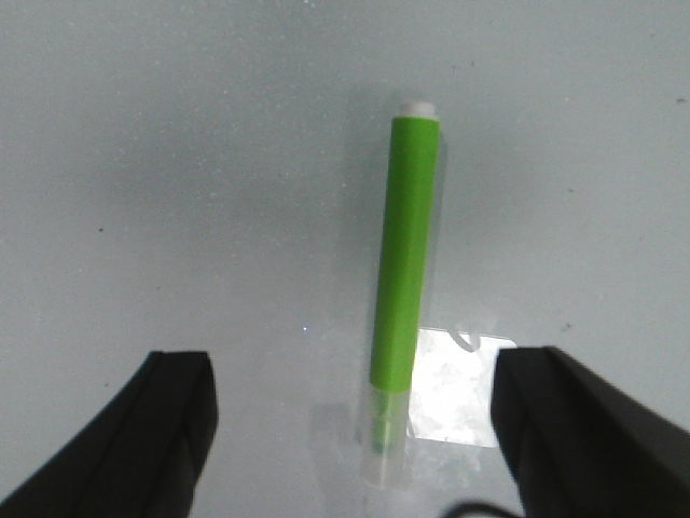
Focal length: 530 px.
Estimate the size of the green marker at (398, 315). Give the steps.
Real size ≈ 13.9 cm
Opposite edges: (384, 483), (418, 103)
Size in the image = √((418 − 384)² + (483 − 103)²) = 382 px
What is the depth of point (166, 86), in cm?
18.8
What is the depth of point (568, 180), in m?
0.18
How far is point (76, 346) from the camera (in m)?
0.20
